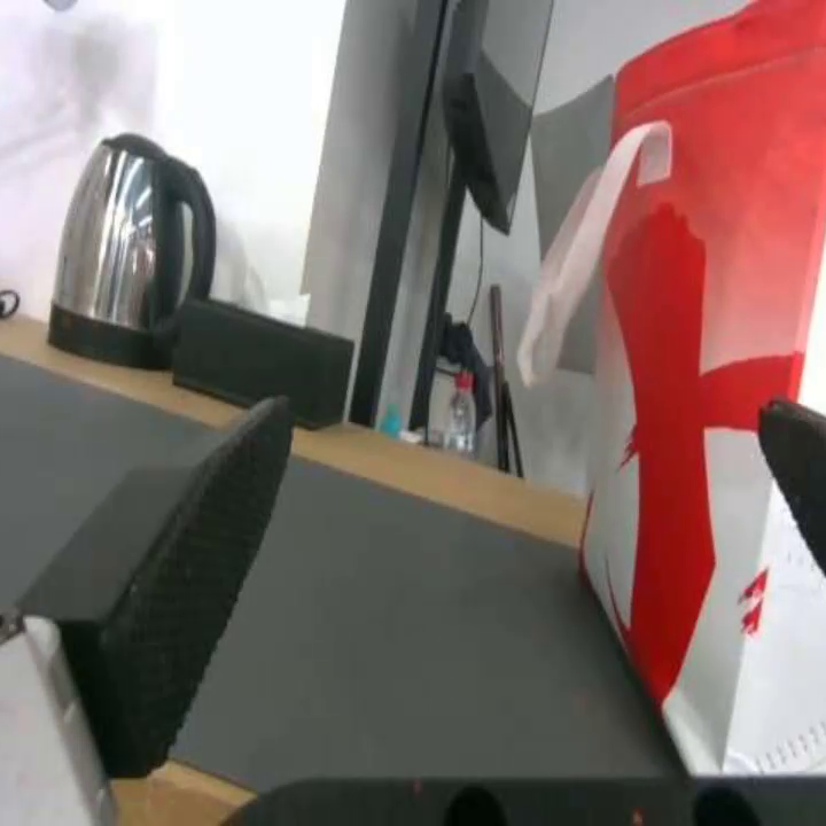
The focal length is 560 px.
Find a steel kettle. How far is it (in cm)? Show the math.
Position in the image: (126, 258)
Opposite edges: (62, 236), (213, 266)
Span in the image = √((213 − 62)² + (266 − 236)²) = 154 px
Real span ≈ 20.2 cm
Depth = focal length × real span / span in the image = 560 × 20.2 / 154 = 73.5 cm
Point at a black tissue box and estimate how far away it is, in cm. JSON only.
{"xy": [259, 357], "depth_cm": 76.5}
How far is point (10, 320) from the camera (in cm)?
83.8
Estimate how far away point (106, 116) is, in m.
0.89
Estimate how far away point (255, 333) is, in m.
0.76
